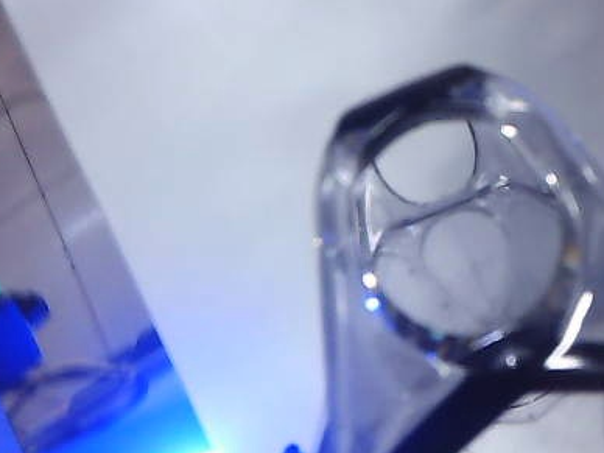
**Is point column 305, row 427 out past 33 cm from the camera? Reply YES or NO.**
NO

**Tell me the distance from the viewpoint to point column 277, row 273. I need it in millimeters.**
233 mm

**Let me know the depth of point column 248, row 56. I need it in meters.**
0.227 m

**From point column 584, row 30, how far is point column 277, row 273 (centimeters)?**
11.9 cm

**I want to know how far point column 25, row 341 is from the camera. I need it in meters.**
0.441 m

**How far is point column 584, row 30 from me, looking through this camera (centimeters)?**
17.6 cm

